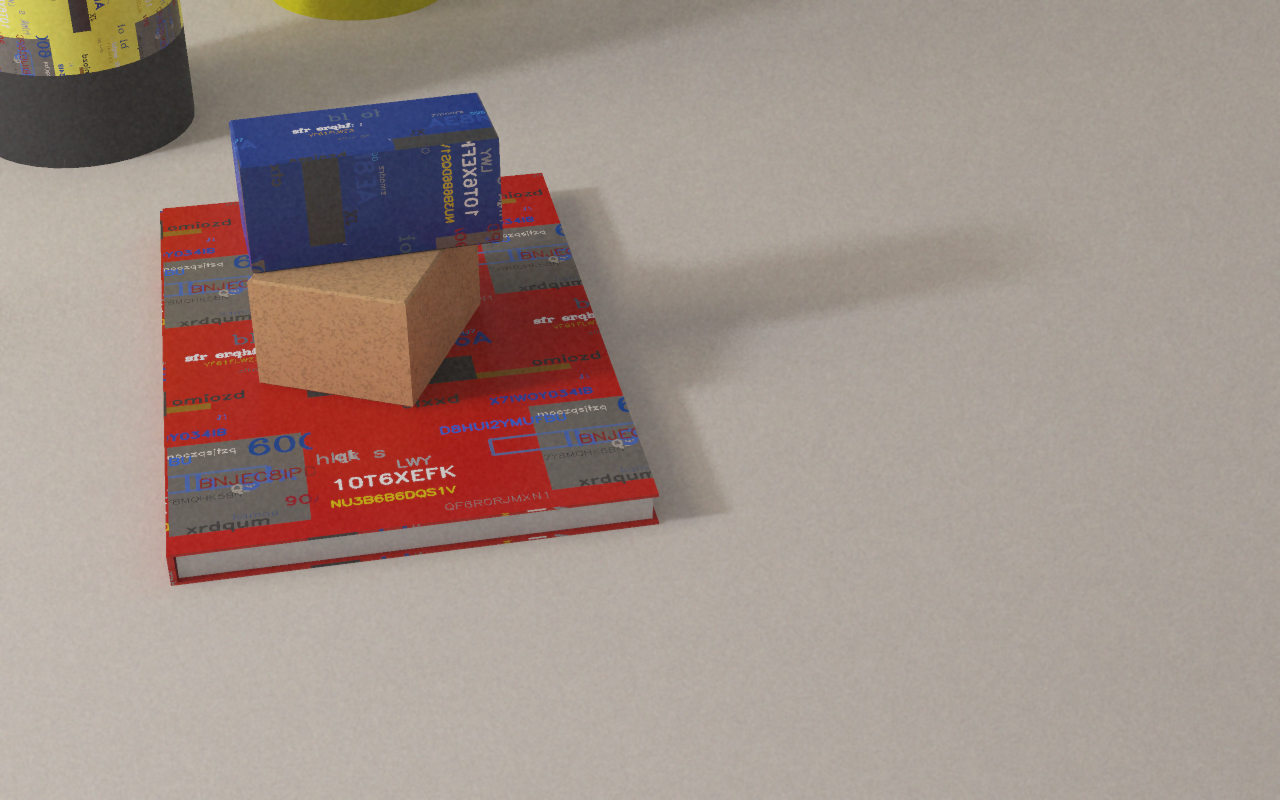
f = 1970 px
depth of the point at (x=462, y=544)
0.583 meters
depth of the point at (x=1098, y=441)
0.630 meters
What's the distance from my viewpoint to the box seen at (x=367, y=181)?
0.608 meters
Not the pixel distance, the real one: how far is the book seen at (x=381, y=468) from the box seen at (x=367, y=181)?
0.089 meters
What's the distance from my viewpoint to the book seen at (x=381, y=468)?
0.597 meters
